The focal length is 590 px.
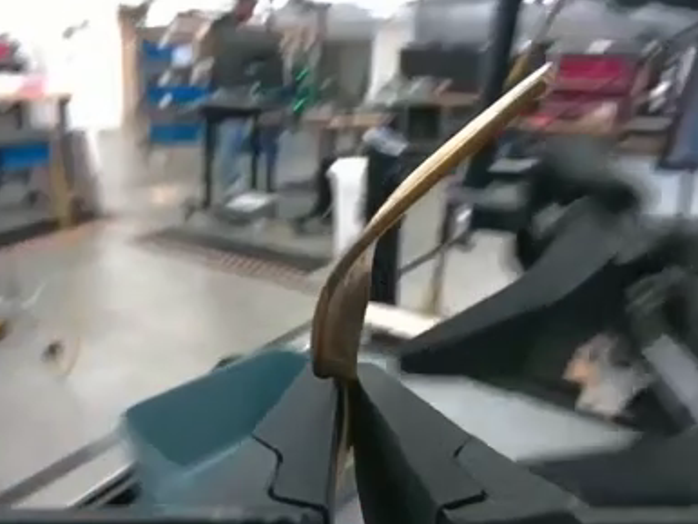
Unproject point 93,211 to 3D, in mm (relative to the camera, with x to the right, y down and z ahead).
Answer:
(-2098, -418, 4637)

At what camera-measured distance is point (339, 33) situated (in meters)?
5.414

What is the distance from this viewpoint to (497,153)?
107.5 cm

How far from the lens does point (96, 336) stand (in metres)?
2.587

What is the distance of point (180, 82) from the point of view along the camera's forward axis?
535.6 centimetres

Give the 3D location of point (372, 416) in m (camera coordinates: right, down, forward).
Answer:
(0.003, 0.022, 0.084)

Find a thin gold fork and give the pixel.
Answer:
(417, 184)

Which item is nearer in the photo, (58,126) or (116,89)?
(58,126)

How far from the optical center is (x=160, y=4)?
5.190m

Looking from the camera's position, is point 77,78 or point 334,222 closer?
point 334,222

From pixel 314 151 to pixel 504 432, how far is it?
4785 mm

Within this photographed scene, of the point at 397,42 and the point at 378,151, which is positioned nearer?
the point at 378,151

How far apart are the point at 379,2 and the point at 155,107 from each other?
7.446 ft

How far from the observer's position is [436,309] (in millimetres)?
1204

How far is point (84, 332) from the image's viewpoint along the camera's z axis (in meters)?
2.617

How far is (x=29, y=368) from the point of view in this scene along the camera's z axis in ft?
7.373

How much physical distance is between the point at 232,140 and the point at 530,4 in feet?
12.991

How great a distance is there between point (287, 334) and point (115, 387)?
858 mm
